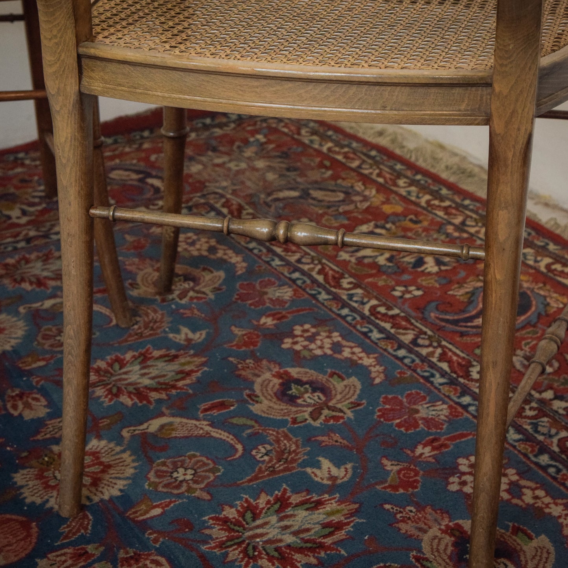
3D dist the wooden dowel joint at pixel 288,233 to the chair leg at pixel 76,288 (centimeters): 21.8
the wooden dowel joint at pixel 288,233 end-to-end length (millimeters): 379
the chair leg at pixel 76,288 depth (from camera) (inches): 45.7
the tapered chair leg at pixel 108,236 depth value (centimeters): 147.3
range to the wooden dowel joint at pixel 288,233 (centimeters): 112.9
